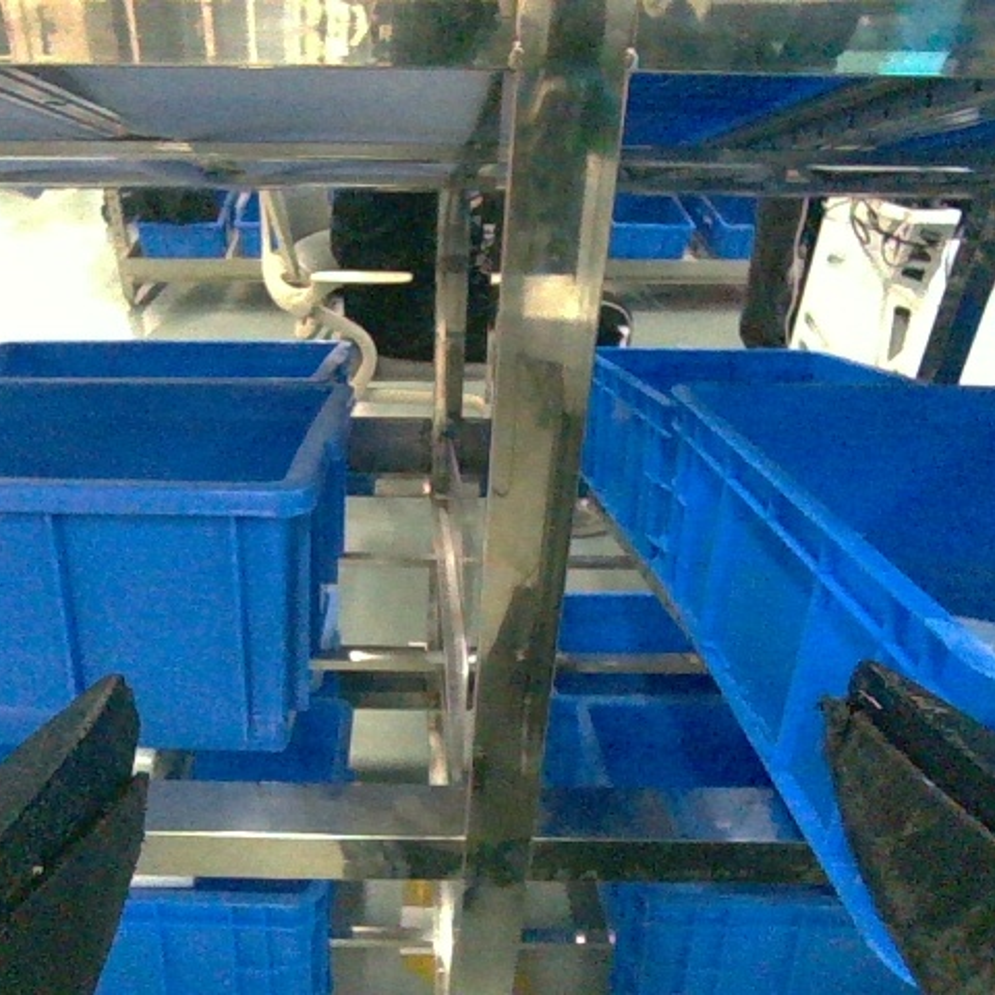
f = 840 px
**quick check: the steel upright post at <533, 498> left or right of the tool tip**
right

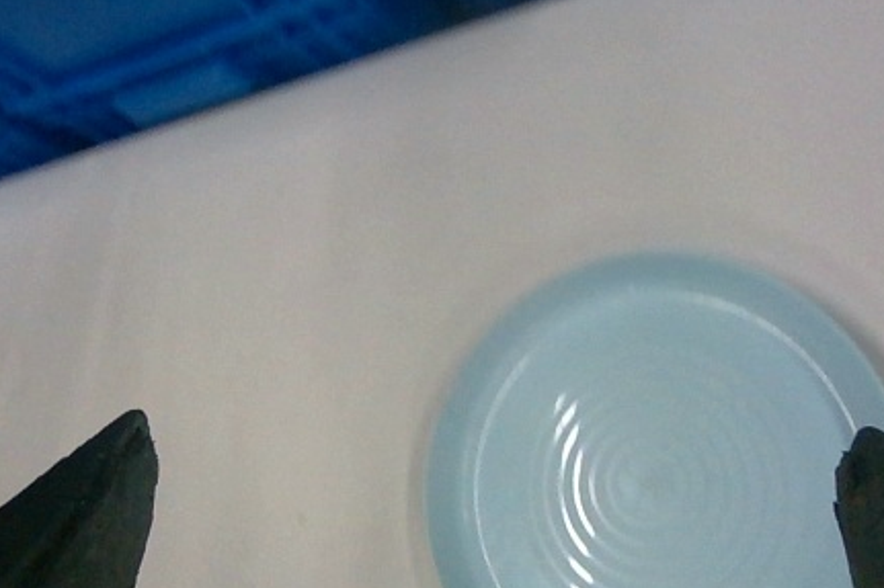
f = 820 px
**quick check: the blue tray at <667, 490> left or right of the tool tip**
right

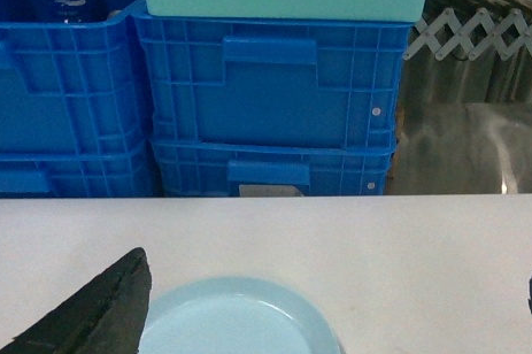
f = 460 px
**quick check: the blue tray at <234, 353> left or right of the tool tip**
left

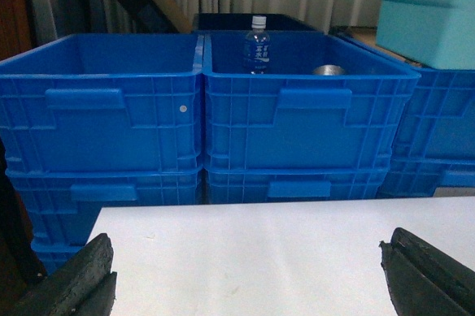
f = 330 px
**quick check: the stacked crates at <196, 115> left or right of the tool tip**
left

